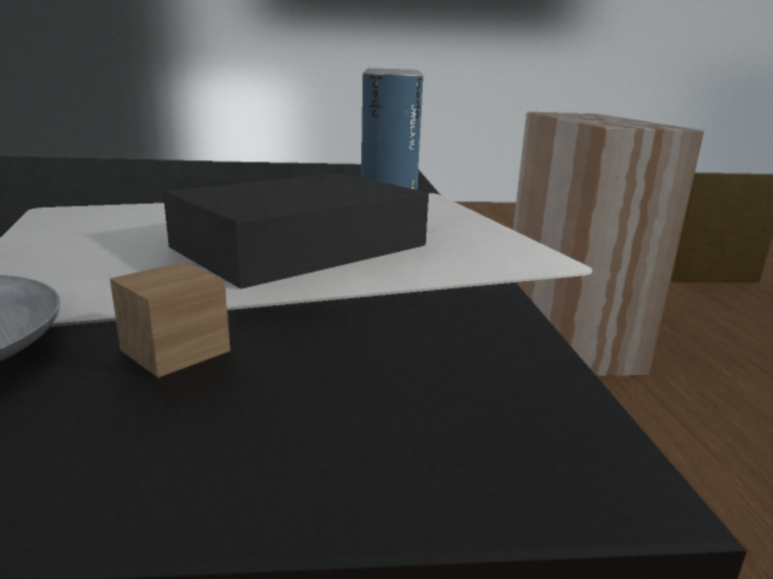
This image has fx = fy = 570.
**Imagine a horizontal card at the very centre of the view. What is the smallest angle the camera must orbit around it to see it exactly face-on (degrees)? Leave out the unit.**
69

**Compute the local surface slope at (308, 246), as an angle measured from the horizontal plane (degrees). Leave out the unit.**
90

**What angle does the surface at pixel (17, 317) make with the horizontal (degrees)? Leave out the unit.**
0

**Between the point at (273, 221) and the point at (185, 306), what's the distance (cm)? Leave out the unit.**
11.5

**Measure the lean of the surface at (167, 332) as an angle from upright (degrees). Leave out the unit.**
0

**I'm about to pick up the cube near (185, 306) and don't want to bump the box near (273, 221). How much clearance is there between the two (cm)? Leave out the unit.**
5.6

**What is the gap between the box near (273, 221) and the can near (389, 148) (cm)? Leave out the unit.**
0.9

